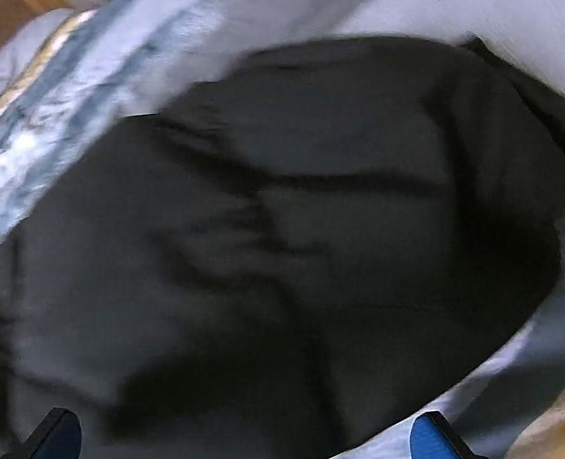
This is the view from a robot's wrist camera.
### Is point (275,31) in excess of 30 inches from the lens? Write 1 for yes and 0 for no.
0

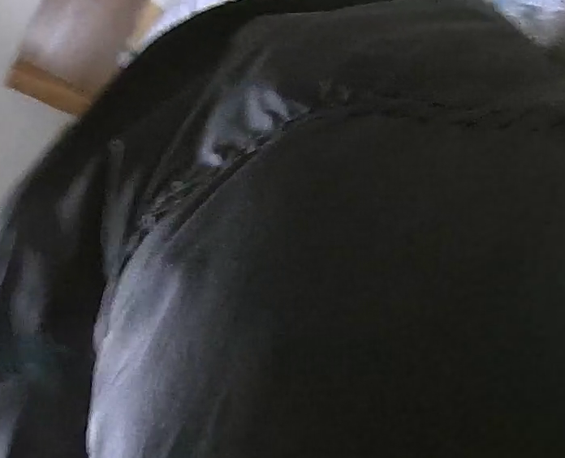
### Is point (82,70) in excess of 50 inches from the lens? Write 1 for yes and 0 for no.
1

